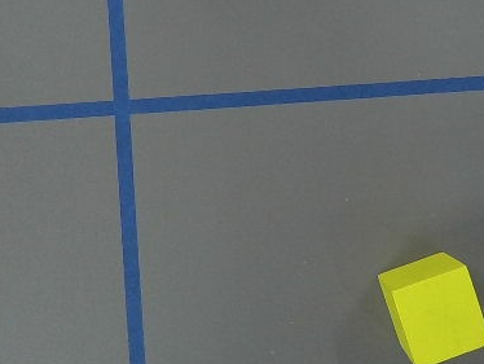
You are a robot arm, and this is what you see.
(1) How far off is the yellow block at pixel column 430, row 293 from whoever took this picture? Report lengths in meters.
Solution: 0.368 m
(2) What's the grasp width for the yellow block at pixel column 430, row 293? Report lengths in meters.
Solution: 0.053 m
